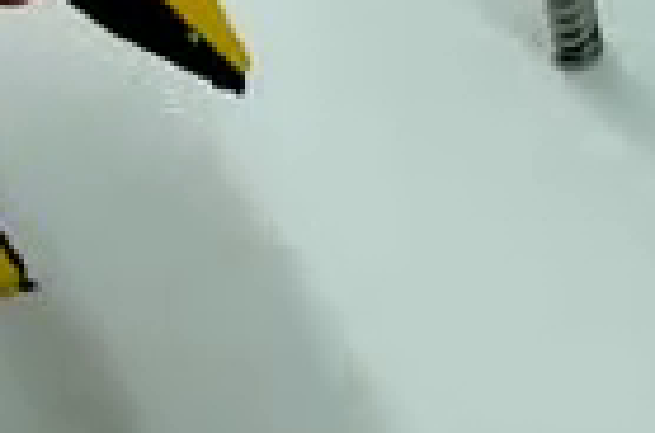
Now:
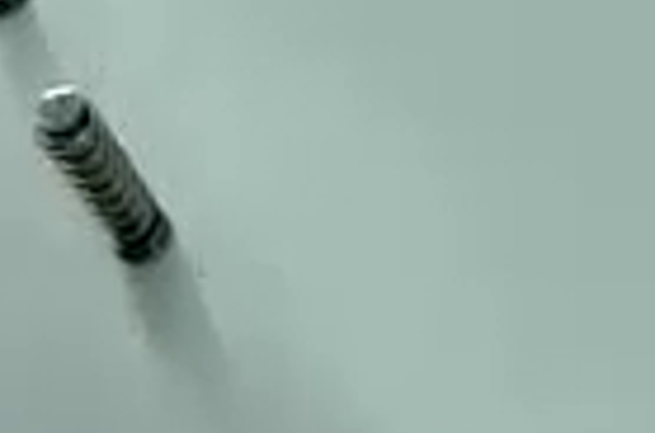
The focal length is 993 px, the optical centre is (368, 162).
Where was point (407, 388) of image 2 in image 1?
out of view
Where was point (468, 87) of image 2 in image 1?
out of view
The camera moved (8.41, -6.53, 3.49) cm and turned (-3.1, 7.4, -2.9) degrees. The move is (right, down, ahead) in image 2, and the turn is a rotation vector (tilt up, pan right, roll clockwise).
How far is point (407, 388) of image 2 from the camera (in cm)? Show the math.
Match in image 1: out of view, so can't triangulate
Depth ≈ 22.5 cm
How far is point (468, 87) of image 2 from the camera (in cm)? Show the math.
Match in image 1: out of view, so can't triangulate
Depth ≈ 27.2 cm
